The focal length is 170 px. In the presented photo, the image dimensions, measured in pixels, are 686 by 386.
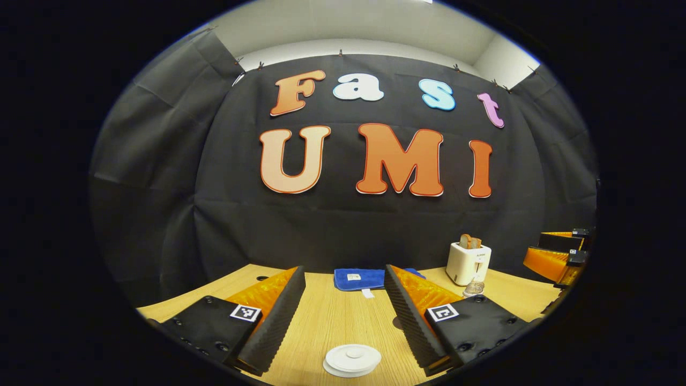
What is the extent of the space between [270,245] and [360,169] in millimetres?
518

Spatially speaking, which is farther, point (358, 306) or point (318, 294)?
point (318, 294)

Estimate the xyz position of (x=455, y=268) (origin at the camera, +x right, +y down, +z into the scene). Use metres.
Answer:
(0.422, 0.313, 0.495)

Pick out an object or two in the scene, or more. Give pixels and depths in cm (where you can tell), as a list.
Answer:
- folded blue cloth (359, 279): 57.9 cm
- clear bottle (474, 288)
- white toaster (468, 262): 42.5 cm
- wooden table (332, 321): 32.8 cm
- white teacup lid (352, 359)

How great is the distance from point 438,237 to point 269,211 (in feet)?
2.314

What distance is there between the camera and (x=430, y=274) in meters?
0.597

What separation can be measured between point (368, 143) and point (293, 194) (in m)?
0.370

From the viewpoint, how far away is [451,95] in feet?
1.995

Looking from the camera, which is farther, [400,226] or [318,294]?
[400,226]

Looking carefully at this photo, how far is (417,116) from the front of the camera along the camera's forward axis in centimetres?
63.0

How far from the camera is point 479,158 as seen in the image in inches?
22.87

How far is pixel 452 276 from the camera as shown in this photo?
1.663 ft

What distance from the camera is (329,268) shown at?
0.662m

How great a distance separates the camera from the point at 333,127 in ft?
2.115

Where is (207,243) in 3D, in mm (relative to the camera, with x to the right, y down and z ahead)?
(-612, 243, 561)

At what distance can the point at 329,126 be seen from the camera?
25.38 inches

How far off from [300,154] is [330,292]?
59.9 cm
